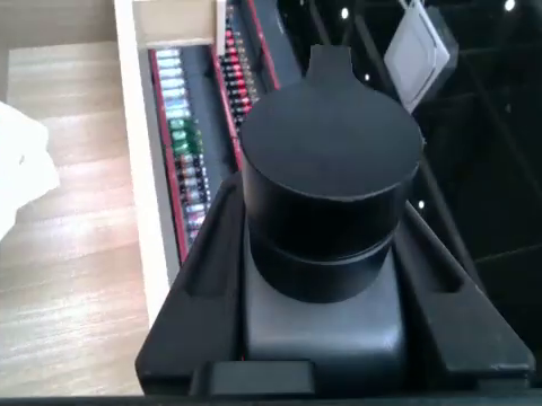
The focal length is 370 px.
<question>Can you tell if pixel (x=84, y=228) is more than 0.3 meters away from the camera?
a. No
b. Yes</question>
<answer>b</answer>
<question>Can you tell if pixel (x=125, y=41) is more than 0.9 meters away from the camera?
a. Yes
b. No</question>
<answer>b</answer>
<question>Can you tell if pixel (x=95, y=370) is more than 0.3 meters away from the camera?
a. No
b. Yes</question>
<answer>b</answer>
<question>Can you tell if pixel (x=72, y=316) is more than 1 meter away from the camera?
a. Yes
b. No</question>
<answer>b</answer>
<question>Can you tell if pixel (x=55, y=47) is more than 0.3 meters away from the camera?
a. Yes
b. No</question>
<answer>a</answer>
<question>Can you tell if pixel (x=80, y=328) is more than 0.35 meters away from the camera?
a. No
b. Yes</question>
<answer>b</answer>
